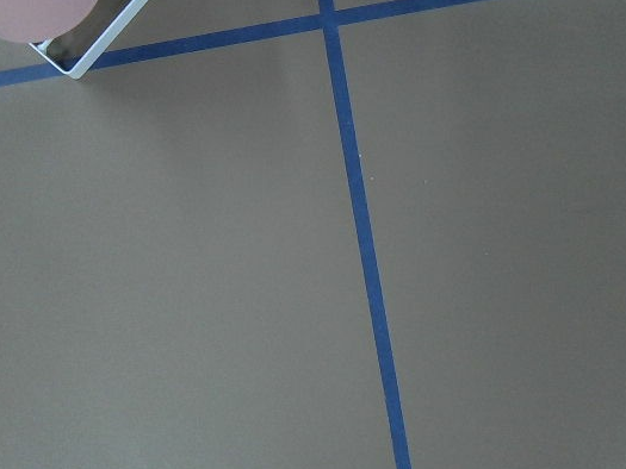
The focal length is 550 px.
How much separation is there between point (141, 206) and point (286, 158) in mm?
101

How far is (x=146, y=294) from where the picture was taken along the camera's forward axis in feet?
1.204

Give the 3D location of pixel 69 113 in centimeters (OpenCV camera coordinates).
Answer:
(-16.0, -7.9, 36.1)

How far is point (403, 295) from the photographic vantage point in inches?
14.57

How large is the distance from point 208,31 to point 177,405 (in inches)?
9.79

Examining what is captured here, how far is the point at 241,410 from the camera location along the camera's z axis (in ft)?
1.219

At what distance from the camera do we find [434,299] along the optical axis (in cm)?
37.1

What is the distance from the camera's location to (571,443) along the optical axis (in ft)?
1.235

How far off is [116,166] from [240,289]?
0.379 feet

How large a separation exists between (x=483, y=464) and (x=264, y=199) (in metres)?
0.232

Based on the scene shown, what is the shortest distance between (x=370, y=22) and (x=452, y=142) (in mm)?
95

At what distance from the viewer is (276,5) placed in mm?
360

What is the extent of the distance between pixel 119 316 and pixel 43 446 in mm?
105

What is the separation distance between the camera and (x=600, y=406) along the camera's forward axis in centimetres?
37.6

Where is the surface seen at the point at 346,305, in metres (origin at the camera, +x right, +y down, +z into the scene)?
(0.022, 0.047, 0.370)

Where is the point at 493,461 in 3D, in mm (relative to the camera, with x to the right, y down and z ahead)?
(122, 154, 376)

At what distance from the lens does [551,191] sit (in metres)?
0.369

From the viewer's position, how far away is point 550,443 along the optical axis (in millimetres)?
376
